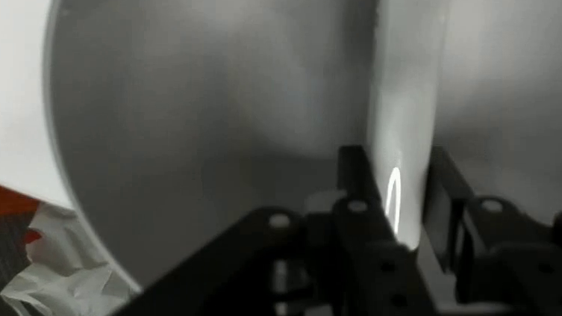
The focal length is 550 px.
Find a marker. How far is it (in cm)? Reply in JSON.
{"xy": [415, 16], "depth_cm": 14.0}
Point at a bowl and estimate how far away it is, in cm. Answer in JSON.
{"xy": [167, 84], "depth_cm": 17.3}
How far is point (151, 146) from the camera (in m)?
0.168
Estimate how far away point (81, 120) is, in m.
0.144
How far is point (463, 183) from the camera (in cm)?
14.2
